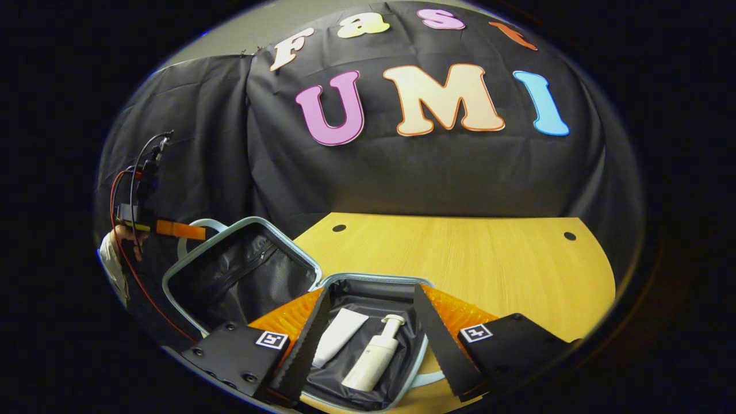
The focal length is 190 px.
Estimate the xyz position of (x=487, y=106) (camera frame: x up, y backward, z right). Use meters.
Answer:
(0.404, -0.420, 0.401)

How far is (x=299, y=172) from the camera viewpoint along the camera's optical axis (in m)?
0.778

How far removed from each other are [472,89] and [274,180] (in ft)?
3.203

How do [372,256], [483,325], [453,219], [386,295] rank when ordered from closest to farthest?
[483,325] < [386,295] < [372,256] < [453,219]

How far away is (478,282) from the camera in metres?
0.341

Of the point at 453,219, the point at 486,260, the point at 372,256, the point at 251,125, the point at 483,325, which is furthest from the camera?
the point at 251,125

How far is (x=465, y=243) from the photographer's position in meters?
0.489

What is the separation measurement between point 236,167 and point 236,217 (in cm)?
27.6

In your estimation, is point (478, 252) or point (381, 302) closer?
point (381, 302)

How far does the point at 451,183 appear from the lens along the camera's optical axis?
59.3 centimetres

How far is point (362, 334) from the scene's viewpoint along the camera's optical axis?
0.883 ft

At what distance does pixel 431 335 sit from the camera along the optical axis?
0.086m

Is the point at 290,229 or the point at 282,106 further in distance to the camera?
the point at 290,229

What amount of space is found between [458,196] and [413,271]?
1.181 feet

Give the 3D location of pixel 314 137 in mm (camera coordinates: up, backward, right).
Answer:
(342, -671, -221)

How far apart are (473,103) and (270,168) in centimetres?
94.1

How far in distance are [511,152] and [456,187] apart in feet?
0.858

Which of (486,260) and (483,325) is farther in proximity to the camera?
(486,260)

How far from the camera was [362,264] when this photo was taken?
485 millimetres

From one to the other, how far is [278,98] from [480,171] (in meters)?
0.929

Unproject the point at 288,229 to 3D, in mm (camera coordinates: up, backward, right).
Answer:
(-106, -880, -412)

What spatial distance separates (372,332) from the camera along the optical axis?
27.3cm

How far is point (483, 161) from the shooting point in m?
0.512
